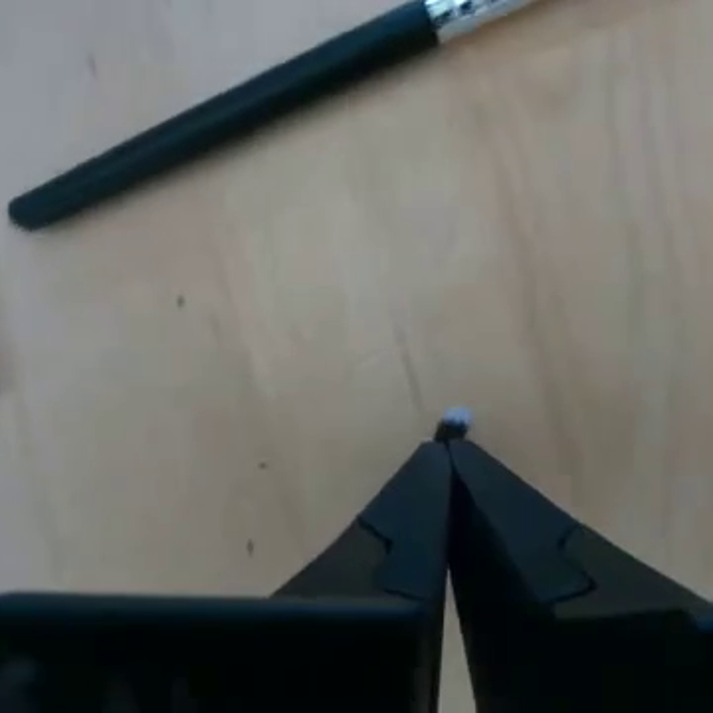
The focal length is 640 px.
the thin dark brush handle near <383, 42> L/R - Left
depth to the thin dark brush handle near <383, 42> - 100 mm
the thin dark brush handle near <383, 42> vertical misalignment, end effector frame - Up: 68 mm
